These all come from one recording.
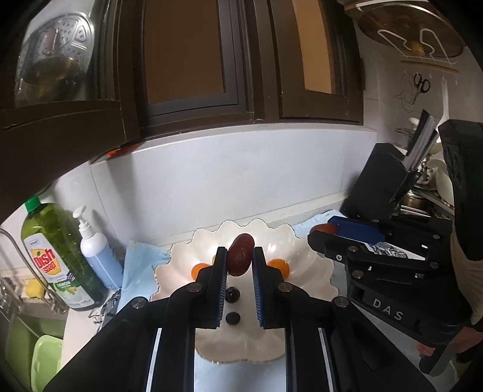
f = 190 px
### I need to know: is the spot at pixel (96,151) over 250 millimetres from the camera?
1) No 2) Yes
1

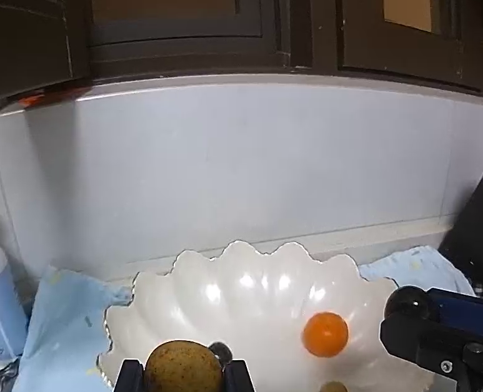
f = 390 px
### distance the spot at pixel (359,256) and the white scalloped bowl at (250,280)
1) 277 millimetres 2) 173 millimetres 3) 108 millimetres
2

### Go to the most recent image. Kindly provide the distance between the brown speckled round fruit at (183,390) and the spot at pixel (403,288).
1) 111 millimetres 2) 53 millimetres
1

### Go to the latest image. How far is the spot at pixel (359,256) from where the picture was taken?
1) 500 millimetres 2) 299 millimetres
1

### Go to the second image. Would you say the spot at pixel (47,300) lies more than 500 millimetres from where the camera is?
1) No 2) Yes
1

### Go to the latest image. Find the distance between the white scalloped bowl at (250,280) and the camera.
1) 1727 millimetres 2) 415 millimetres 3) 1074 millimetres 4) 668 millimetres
2

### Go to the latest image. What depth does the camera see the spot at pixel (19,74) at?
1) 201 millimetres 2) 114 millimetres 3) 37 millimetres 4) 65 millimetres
1

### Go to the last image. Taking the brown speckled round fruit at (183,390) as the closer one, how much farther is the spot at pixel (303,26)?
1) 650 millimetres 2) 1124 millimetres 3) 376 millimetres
3

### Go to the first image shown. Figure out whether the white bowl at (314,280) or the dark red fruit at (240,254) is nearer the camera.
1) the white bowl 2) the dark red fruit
2

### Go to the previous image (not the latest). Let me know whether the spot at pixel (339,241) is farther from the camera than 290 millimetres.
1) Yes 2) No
2

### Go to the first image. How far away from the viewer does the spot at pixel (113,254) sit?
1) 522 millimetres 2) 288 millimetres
2

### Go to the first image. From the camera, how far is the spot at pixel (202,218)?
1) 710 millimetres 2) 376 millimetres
2

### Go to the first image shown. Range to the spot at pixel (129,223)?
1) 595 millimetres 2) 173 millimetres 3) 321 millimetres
3

